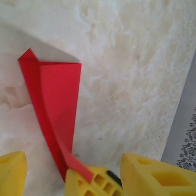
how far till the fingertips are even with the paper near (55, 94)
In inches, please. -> 4.0 inches along the approach axis.
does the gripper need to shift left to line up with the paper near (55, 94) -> Yes
